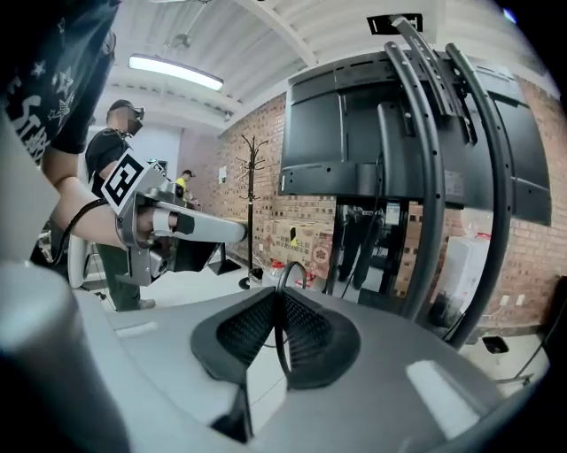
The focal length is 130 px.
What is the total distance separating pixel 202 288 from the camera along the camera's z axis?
127.9 cm

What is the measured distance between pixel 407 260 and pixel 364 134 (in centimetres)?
60.4

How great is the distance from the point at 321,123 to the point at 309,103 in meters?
0.142

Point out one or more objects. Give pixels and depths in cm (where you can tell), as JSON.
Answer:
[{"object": "thin black cable", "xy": [284, 272]}, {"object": "person", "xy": [104, 149]}, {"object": "coat rack", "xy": [251, 212], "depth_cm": 139.0}]

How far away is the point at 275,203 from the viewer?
1.519m

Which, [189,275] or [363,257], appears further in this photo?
[189,275]

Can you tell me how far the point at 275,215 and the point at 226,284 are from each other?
99.3cm

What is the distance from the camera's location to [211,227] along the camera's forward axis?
0.437 feet

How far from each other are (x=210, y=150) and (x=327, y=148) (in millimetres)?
3153

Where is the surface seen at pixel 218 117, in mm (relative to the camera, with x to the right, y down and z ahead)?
(-1240, -2067, 2035)

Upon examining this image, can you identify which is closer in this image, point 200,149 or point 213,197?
point 213,197

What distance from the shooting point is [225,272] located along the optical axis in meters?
1.692

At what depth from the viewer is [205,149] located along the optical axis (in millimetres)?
2750

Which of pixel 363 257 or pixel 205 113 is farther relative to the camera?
pixel 205 113

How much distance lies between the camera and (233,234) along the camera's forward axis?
5.65 inches

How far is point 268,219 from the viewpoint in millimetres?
1606

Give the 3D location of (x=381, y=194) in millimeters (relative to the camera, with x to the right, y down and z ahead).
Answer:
(280, -87, 329)

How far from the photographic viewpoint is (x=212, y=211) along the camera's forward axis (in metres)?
2.677
